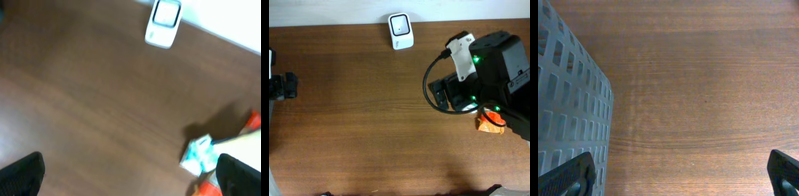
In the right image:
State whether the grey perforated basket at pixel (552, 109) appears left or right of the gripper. left
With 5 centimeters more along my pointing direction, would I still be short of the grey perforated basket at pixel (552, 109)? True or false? true
